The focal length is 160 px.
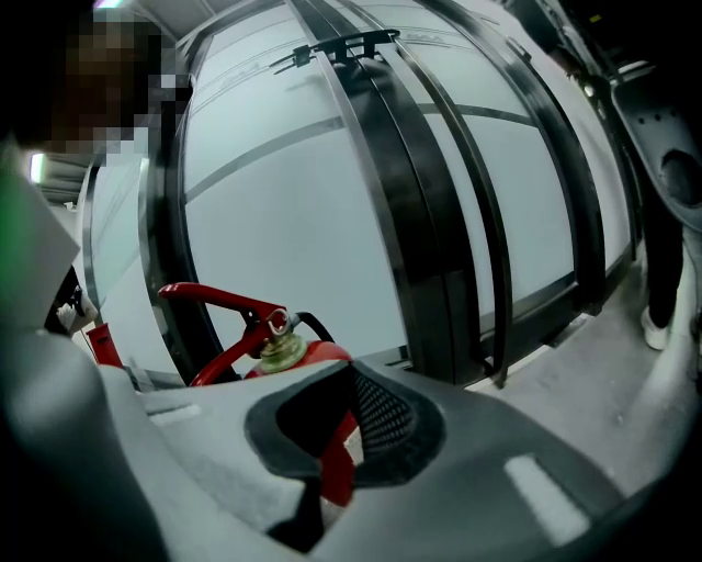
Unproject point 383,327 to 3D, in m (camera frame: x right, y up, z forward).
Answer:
(0.078, -0.123, 0.412)

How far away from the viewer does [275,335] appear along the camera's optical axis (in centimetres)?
13.4

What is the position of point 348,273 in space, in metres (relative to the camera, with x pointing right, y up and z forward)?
(-0.012, 0.014, 0.399)

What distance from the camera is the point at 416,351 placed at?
1.089 feet

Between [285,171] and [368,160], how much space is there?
9.20 inches

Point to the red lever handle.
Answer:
[214, 300]

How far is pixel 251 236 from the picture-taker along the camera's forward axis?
39.6 centimetres

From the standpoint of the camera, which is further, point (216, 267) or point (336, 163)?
point (216, 267)

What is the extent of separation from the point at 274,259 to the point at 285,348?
0.324 metres

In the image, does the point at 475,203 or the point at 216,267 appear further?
the point at 216,267

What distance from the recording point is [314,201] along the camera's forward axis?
38.2 centimetres

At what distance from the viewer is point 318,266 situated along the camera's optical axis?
1.310ft

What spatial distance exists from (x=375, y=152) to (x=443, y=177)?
0.186m

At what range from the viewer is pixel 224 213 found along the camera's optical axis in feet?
1.280

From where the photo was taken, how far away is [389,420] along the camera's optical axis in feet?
0.216

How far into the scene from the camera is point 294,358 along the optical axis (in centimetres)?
13.0

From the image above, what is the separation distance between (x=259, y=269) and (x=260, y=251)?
0.047m
